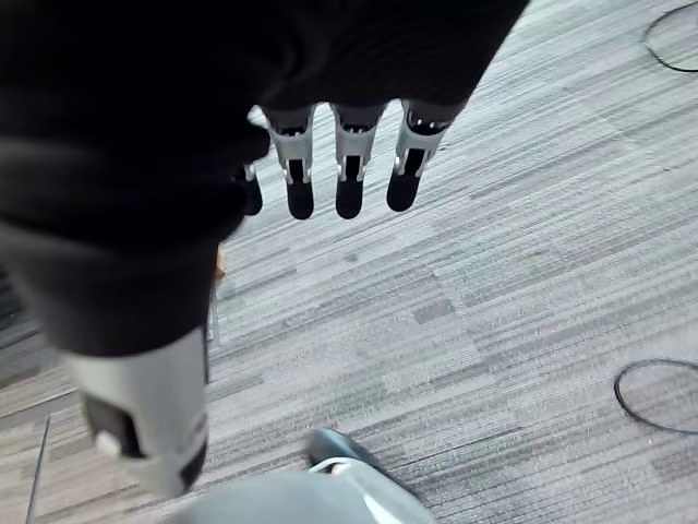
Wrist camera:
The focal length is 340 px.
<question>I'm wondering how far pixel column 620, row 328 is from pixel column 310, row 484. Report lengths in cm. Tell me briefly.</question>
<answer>The distance separating pixel column 310, row 484 and pixel column 620, row 328 is roughly 52.3cm.</answer>
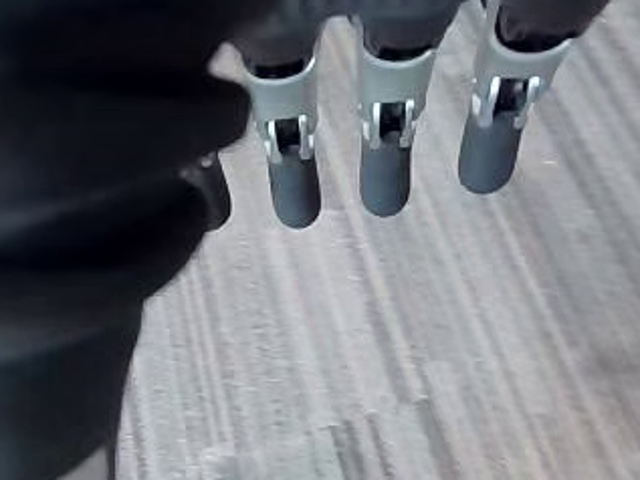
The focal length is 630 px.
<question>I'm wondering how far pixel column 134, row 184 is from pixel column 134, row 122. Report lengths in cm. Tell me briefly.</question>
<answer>The distance separating pixel column 134, row 122 and pixel column 134, row 184 is roughly 0.7cm.</answer>
